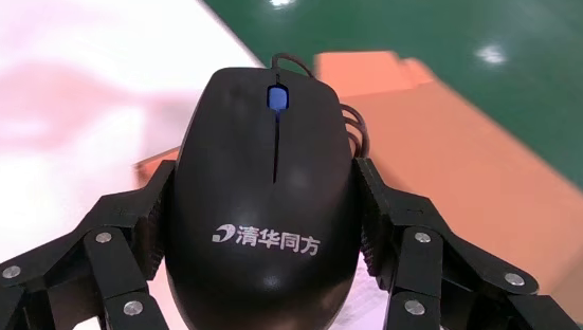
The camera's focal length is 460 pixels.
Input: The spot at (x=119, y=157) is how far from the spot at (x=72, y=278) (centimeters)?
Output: Around 31.3 cm
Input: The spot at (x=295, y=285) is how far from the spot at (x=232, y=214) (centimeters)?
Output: Around 2.5 cm
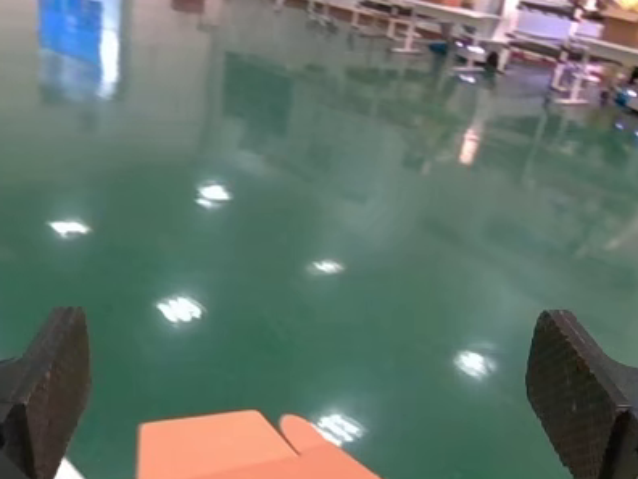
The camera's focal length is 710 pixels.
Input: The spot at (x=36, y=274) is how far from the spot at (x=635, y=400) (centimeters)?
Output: Around 183.7 cm
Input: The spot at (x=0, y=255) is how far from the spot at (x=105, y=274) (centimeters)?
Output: Around 28.3 cm
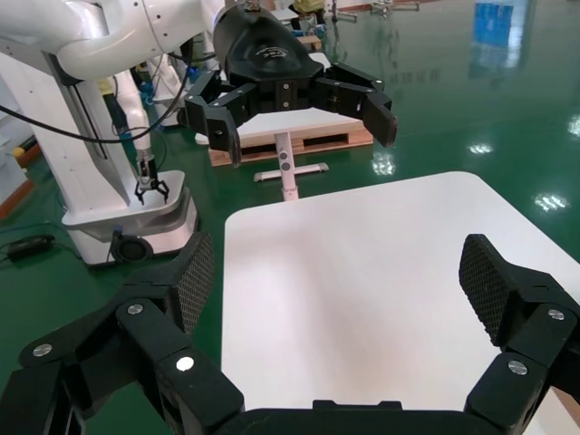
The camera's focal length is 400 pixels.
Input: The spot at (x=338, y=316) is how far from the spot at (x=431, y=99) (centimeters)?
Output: Around 245.1 cm
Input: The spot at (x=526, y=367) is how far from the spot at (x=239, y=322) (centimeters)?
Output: Around 52.7 cm
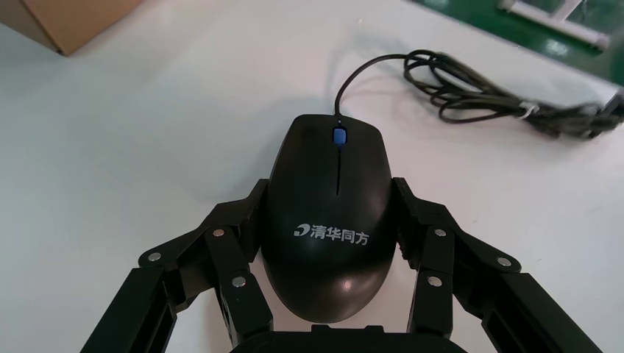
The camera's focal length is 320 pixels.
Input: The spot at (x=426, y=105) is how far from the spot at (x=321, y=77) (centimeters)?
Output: Around 7.9 cm
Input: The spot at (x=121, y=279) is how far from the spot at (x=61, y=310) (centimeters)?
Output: Around 2.6 cm
